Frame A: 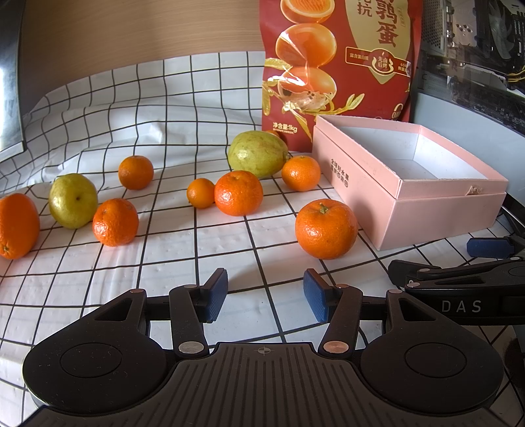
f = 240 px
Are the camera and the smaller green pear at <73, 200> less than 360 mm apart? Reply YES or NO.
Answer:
YES.
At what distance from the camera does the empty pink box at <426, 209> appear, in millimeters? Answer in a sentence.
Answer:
The empty pink box at <426, 209> sits about 172 mm away.
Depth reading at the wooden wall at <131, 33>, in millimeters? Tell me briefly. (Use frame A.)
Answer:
279 mm or so.
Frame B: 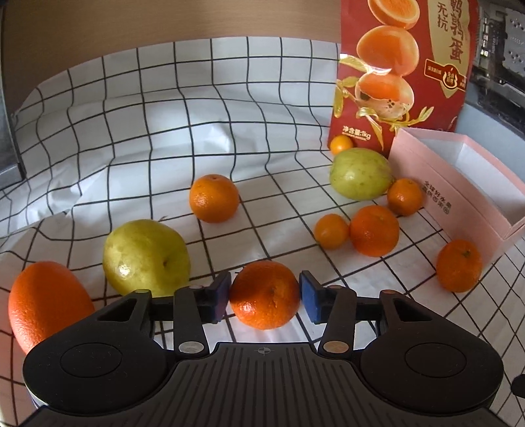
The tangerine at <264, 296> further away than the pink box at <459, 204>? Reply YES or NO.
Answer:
NO.
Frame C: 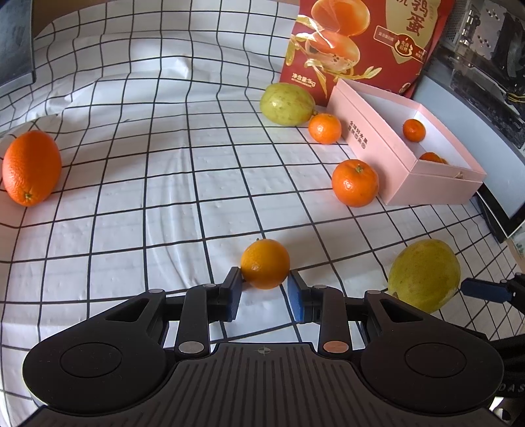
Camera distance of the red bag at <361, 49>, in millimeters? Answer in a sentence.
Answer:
The red bag at <361, 49> sits about 289 mm away.
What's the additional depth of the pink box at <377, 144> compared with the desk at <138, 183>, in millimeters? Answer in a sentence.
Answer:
It's 46 mm deeper.
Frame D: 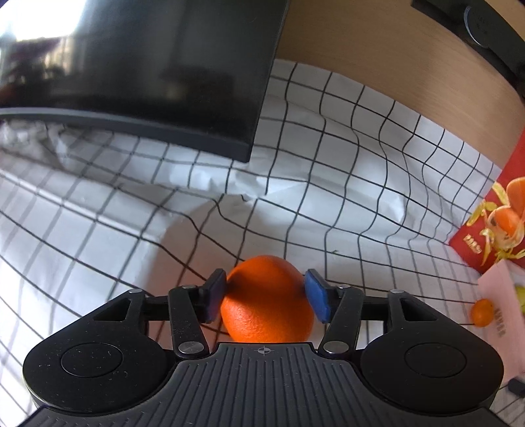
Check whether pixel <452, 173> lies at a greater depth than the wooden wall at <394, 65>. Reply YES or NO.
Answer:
YES.
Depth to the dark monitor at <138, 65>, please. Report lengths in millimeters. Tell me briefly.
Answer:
Depth: 161 mm.
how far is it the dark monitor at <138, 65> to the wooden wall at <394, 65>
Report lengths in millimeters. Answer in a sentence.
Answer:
My estimate is 293 mm.
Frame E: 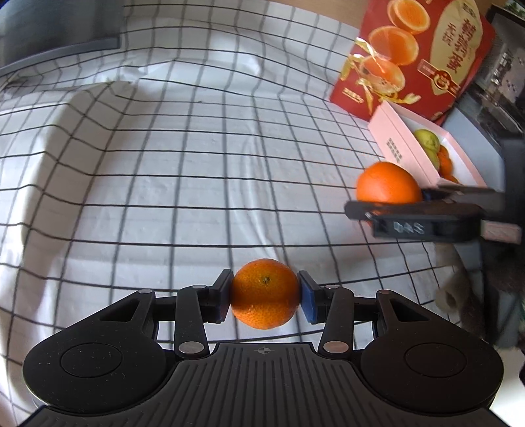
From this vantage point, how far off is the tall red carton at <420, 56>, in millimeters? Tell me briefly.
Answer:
Maybe 291 mm.
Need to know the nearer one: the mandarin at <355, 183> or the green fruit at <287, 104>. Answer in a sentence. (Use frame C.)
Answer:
The closer one is the mandarin.
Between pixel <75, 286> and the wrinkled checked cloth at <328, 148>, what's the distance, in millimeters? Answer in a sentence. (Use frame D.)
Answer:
I get 290 mm.
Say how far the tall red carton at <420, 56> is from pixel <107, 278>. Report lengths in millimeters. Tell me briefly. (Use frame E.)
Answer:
Best guess: 528 mm.
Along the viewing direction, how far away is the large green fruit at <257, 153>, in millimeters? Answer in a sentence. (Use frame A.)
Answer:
The camera is 260 mm from the large green fruit at <257, 153>.
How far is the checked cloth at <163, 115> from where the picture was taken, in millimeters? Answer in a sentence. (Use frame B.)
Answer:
I'd say 237 mm.
